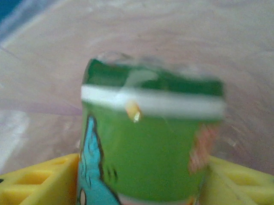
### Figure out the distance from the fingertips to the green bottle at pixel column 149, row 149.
about 39 mm

